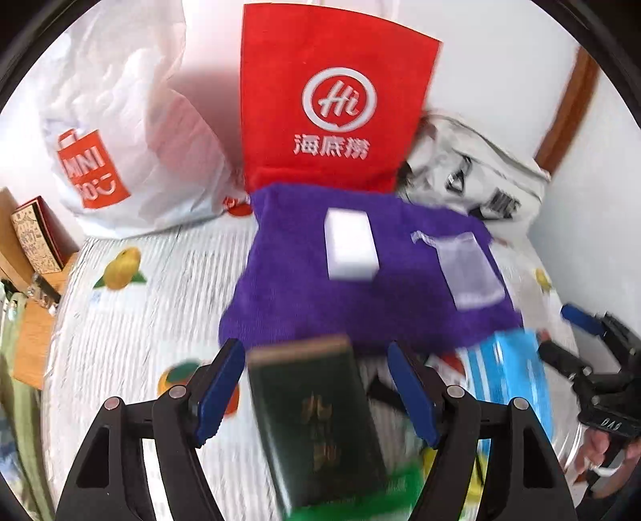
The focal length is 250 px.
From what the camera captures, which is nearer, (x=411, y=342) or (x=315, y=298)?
(x=411, y=342)

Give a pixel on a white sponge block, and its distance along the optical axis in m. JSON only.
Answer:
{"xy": [351, 250], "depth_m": 0.259}

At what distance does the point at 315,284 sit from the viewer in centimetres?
25.2

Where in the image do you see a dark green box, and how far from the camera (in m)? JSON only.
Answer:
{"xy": [317, 425], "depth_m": 0.139}

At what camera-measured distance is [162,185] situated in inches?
8.13

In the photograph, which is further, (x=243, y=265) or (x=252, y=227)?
(x=252, y=227)

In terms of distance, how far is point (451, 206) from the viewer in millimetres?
341

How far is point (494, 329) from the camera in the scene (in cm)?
25.2

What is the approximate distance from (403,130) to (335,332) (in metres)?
0.27

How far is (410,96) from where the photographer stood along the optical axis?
8.83 inches

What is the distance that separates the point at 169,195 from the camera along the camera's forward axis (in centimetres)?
22.6

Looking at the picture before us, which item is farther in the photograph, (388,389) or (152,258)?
(152,258)

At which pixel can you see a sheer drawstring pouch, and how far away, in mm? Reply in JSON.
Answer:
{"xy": [469, 272], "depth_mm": 295}

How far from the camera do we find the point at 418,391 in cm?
7.7

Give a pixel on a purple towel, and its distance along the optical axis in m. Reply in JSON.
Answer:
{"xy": [305, 296], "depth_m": 0.235}

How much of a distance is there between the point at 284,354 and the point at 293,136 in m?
0.25

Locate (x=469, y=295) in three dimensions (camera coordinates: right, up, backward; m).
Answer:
(0.201, -0.023, -0.278)

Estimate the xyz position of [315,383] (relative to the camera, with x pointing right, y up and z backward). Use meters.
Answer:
(-0.001, -0.070, -0.155)

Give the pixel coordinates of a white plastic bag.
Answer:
(120, 132)

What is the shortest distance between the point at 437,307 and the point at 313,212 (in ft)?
0.64

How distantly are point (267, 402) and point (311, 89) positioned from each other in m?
0.30

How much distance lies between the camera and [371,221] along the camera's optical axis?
1.036 ft

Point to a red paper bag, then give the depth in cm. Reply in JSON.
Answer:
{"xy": [333, 108], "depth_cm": 23.6}
